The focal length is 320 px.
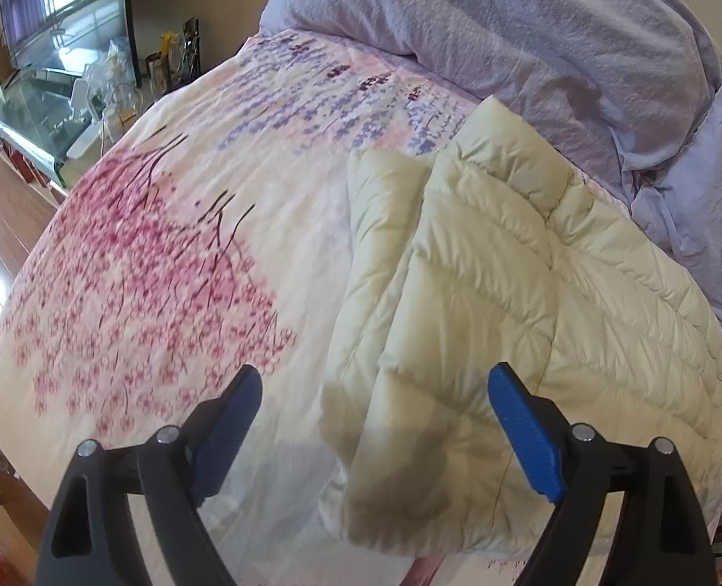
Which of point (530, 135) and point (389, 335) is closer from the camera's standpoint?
point (389, 335)

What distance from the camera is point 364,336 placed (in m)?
0.125

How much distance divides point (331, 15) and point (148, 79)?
0.518 meters

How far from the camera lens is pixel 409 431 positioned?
106 mm

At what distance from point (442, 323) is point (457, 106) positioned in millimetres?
283

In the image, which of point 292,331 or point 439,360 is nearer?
point 439,360

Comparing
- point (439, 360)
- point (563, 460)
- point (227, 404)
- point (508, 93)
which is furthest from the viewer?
point (508, 93)

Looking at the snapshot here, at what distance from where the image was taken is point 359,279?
0.454 feet

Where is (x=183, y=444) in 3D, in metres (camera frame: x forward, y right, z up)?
(0.066, -0.046, -0.039)

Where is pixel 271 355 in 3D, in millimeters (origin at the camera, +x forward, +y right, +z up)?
(162, -48, -33)

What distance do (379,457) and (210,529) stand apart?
109 mm

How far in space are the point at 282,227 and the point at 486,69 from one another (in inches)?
11.07

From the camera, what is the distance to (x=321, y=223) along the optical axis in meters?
0.198

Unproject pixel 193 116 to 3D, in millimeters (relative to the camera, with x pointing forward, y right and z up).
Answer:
(207, -140, 143)

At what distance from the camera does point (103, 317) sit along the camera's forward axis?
0.469 feet

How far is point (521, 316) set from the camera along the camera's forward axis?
0.452 ft

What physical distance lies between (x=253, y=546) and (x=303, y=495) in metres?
0.043

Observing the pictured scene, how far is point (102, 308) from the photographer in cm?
14.4

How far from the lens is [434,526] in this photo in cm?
10.2

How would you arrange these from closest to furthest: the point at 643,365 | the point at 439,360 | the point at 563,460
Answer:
1. the point at 563,460
2. the point at 439,360
3. the point at 643,365

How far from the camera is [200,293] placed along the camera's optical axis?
0.537 feet

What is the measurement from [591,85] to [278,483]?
461mm

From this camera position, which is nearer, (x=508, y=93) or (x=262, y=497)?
(x=262, y=497)
